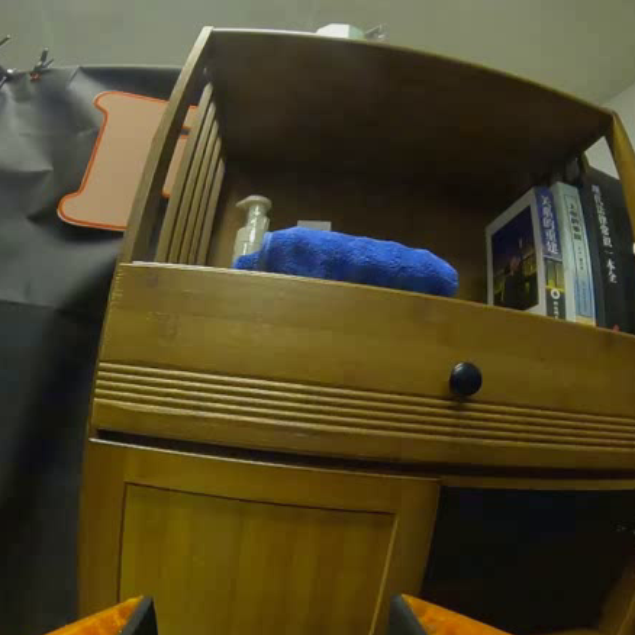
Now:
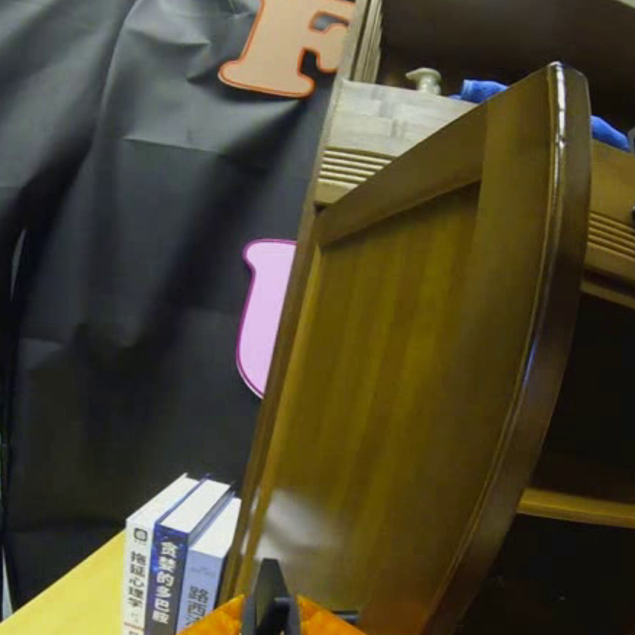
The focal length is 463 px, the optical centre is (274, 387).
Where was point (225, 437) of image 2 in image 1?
hidden
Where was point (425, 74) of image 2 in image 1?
[255, 204]
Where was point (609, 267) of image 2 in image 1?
[426, 456]
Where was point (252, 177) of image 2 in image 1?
[93, 330]
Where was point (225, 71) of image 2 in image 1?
[64, 206]
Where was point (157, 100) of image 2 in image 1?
out of view
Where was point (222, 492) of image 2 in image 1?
out of view
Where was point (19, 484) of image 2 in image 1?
out of view
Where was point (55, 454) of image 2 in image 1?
out of view
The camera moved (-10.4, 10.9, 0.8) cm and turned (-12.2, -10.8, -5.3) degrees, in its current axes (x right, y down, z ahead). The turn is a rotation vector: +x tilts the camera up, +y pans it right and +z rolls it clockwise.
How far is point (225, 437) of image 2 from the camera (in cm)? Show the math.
Same point in image 1: hidden, so can't triangulate
Estimated depth ≈ 75.1 cm
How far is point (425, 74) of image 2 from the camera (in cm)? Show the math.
Same point in image 1: (255, 204)
Lens distortion: too large to triangulate
Estimated depth ≈ 47.5 cm
